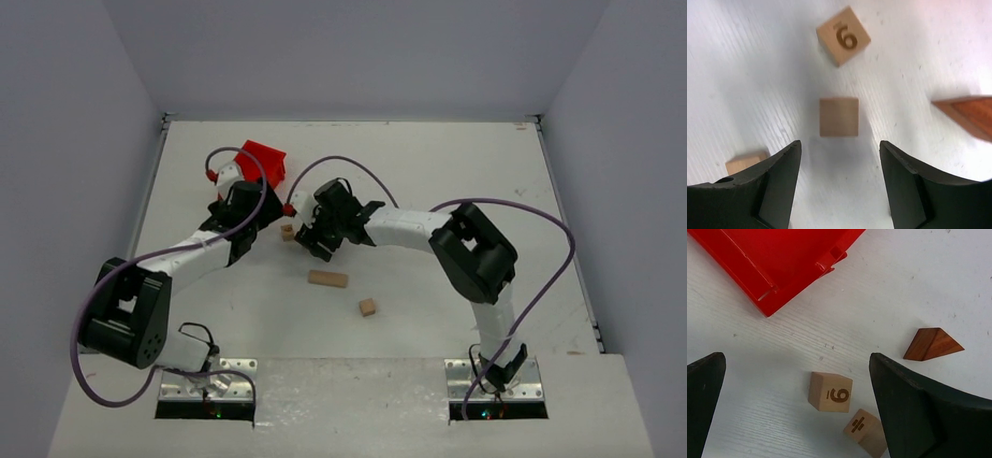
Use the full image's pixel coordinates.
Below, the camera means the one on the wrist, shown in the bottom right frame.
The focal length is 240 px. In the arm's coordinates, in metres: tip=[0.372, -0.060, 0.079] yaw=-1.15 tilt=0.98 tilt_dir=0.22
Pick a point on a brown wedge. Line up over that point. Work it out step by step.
Brown wedge: pixel (932, 344)
Where the gripper would land: (774, 365)
Gap right in the picture ≈ 0.157 m
Gap up in the picture ≈ 0.020 m
Picture right, in the arm's axes = (cos(yaw), sin(yaw)) = (cos(-1.15), sin(-1.15)) = (0.408, -0.913)
Picture up, in the arm's axes = (-sin(yaw), cos(yaw)) = (0.913, 0.408)
Move = gap right × picture right + gap up × picture up = 0.157 × (0.408, -0.913) + 0.020 × (0.913, 0.408) = (0.082, -0.135) m
Target = tip + move = (0.372, -0.060) + (0.082, -0.135) = (0.454, -0.195) m
Length of the move = √(0.082² + (-0.135)²) = 0.158 m
Lined up to begin with (within 0.02 m)? 0.158 ≥ 0.02, so no
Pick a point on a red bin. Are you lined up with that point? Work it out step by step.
Red bin: pixel (785, 229)
Where the gripper would land: (774, 365)
Gap right in the picture ≈ 0.007 m
Gap up in the picture ≈ 0.127 m
Picture right, in the arm's axes = (cos(yaw), sin(yaw)) = (cos(-1.15), sin(-1.15)) = (0.408, -0.913)
Picture up, in the arm's axes = (-sin(yaw), cos(yaw)) = (0.913, 0.408)
Move = gap right × picture right + gap up × picture up = 0.007 × (0.408, -0.913) + 0.127 × (0.913, 0.408) = (0.119, 0.045) m
Target = tip + move = (0.372, -0.060) + (0.119, 0.045) = (0.491, -0.015) m
Length of the move = √(0.119² + 0.045²) = 0.127 m
Lined up (within 0.02 m)? 0.127 ≥ 0.02, so no
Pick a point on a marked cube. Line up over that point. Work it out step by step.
Marked cube: pixel (861, 428)
Where the gripper would land: (774, 365)
Gap right in the picture ≈ 0.080 m
Gap up in the picture ≈ -0.060 m
Picture right, in the arm's axes = (cos(yaw), sin(yaw)) = (cos(-1.15), sin(-1.15)) = (0.408, -0.913)
Picture up, in the arm's axes = (-sin(yaw), cos(yaw)) = (0.913, 0.408)
Move = gap right × picture right + gap up × picture up = 0.080 × (0.408, -0.913) + (-0.060) × (0.913, 0.408) = (-0.022, -0.098) m
Target = tip + move = (0.372, -0.060) + (-0.022, -0.098) = (0.350, -0.158) m
Length of the move = √((-0.022)² + (-0.098)²) = 0.100 m
Lined up to begin with (within 0.02 m)? 0.100 ≥ 0.02, so no
